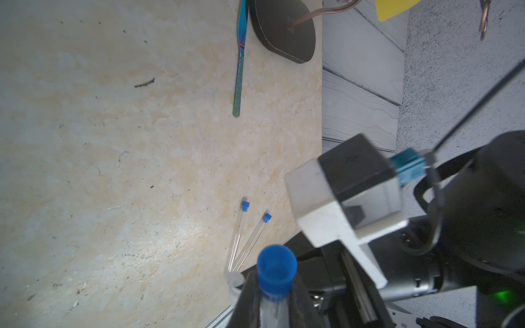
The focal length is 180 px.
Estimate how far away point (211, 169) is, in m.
0.348
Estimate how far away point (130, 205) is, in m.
0.262
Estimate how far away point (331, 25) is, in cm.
59.0
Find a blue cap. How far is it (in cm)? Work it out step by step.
Position in the image: (285, 267)
Opposite edges: (257, 271), (296, 271)
Size in pixels = 296 - 257 = 39 px
Real size ~ 1.5 cm
Distance from the camera = focal length * real size / size in pixels = 180 * 1.5 / 39 = 6.9 cm
